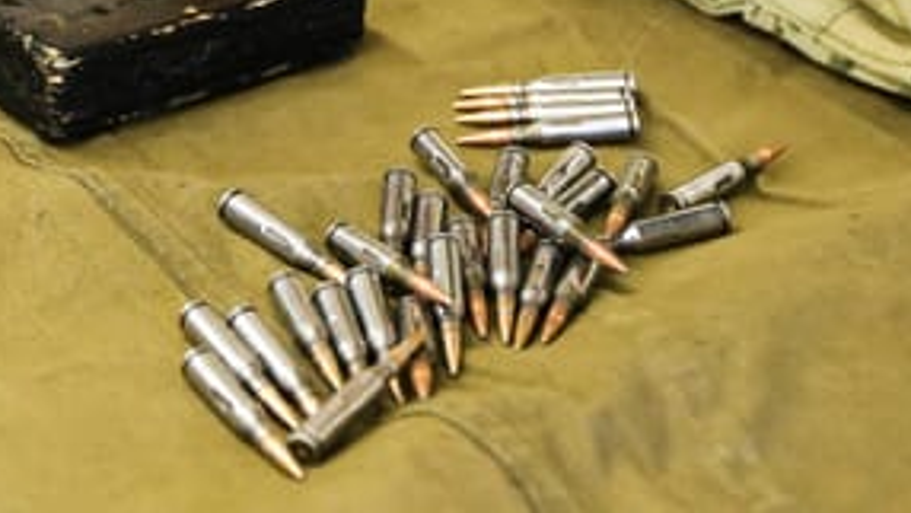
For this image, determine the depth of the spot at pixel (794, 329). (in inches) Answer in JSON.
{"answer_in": 38.2}
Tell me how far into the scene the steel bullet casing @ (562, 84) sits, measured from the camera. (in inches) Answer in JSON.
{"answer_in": 44.0}
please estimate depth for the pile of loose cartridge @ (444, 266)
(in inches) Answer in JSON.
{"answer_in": 39.5}
